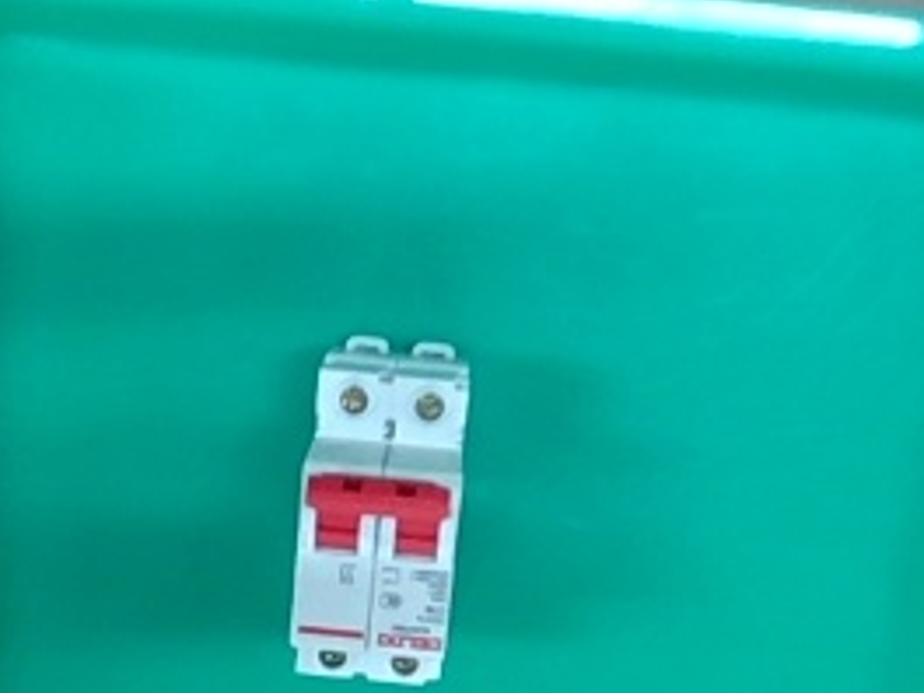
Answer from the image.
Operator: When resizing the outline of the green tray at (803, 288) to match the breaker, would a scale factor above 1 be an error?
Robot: Yes.
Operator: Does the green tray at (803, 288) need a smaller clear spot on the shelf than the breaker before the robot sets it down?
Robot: No.
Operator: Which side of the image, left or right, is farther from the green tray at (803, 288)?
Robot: Left.
